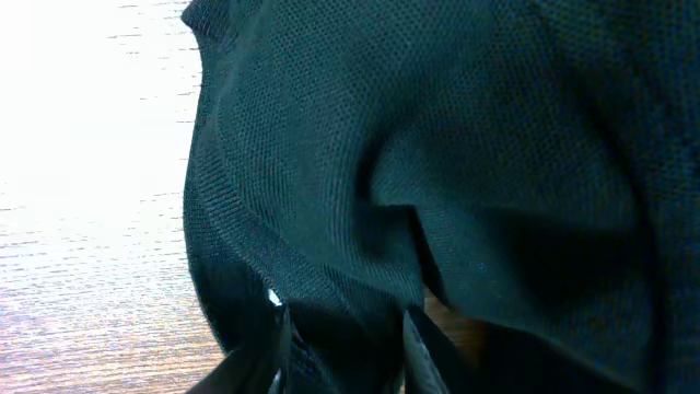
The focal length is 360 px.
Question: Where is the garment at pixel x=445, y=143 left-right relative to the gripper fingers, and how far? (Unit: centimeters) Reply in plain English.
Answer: In the left-right direction, the garment at pixel x=445, y=143 is displaced from the claw by 2.1 cm right.

